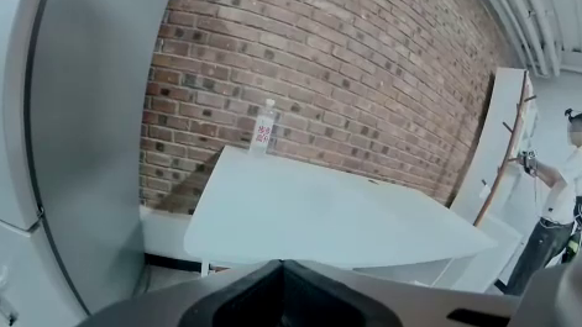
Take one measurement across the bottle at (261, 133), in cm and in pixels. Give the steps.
Real size: about 20.7 cm
Opposite edges: (256, 154), (271, 99)
Size in pixels = sqrt((271 - 256)^2 + (154 - 99)^2) = 57 px
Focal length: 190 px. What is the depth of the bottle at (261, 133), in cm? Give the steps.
Distance = focal length * real size / size in pixels = 190 * 20.7 / 57 = 69.0 cm
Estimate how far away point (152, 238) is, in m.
0.803
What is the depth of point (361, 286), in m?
0.067
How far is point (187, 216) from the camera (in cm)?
83.6
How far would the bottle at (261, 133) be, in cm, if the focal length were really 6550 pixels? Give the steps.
Distance = focal length * real size / size in pixels = 6550 * 20.7 / 57 = 2378.7 cm
